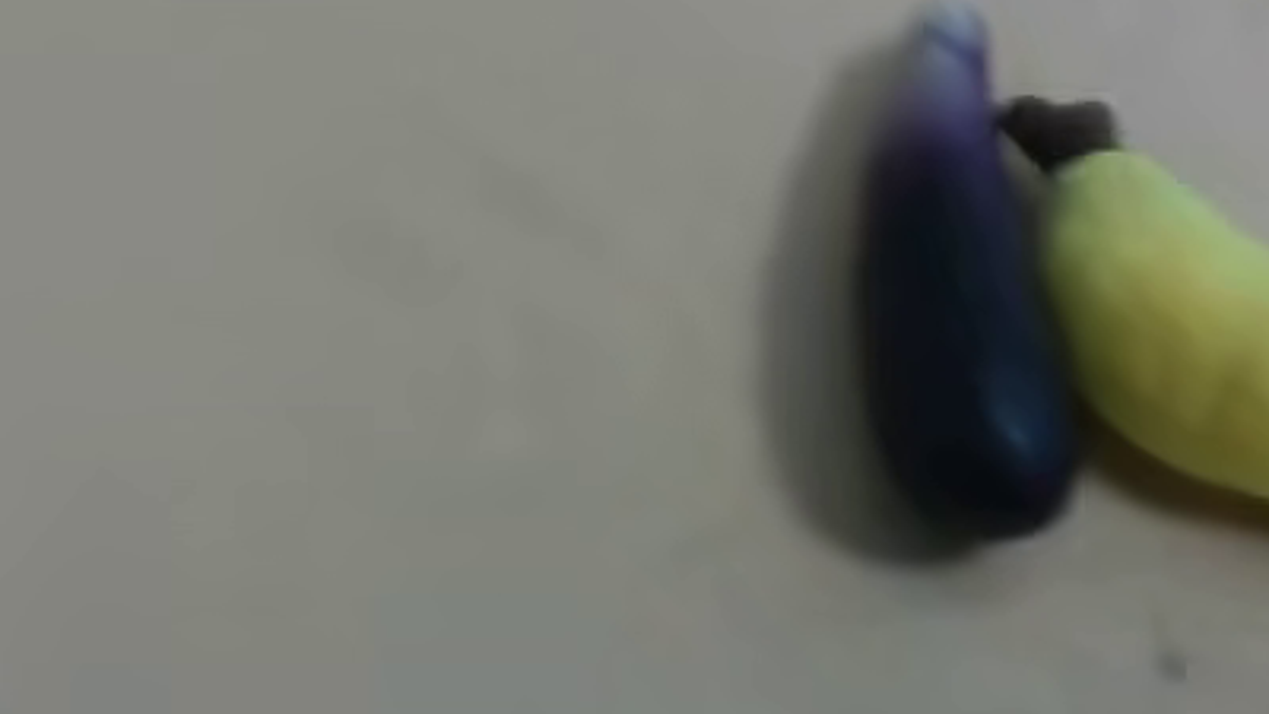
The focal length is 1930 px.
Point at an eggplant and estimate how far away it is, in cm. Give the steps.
Position in the image: (959, 322)
Endpoints: (855, 295), (1039, 258)
Apparent size = √((1039 - 855)² + (295 - 258)²) = 188 px
True size ≈ 4.1 cm
Distance = focal length × true size / apparent size = 1930 × 4.1 / 188 = 42.1 cm
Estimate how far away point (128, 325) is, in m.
0.444
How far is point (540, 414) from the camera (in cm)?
43.4
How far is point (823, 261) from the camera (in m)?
0.463
